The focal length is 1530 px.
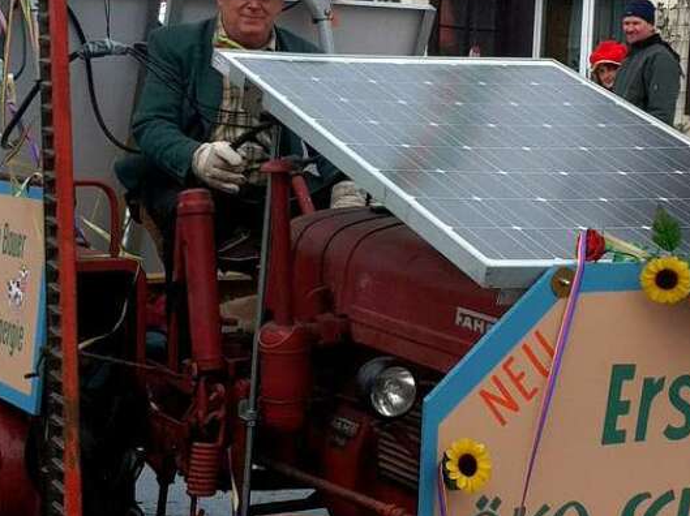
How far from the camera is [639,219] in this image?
3.05m

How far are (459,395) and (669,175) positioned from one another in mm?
962

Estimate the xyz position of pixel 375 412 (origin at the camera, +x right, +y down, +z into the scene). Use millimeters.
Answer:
(62, 321, 3197)

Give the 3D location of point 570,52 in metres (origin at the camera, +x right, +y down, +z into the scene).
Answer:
(2.39, -2.18, 16.24)

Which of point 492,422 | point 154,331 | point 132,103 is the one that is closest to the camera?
point 492,422

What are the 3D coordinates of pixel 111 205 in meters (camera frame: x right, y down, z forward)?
(-0.64, -0.15, 4.22)

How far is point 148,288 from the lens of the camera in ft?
14.3

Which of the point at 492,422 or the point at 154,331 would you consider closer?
the point at 492,422

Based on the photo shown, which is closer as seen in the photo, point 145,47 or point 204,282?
point 204,282

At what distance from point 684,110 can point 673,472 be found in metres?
11.6

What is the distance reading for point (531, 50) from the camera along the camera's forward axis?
16.4 metres

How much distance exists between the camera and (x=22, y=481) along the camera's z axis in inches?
167

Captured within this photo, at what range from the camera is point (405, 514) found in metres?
3.02

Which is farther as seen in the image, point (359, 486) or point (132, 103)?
point (132, 103)

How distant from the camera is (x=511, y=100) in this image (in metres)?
3.60

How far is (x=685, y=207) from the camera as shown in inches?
125

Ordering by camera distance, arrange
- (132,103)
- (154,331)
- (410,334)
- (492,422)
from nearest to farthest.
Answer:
1. (492,422)
2. (410,334)
3. (154,331)
4. (132,103)

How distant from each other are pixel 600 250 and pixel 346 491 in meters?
0.88

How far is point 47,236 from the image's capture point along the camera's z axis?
153 inches

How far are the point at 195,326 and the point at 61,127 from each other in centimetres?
60

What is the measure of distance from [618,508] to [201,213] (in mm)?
1248

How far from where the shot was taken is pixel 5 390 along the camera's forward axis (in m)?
4.22

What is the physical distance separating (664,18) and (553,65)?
10937mm
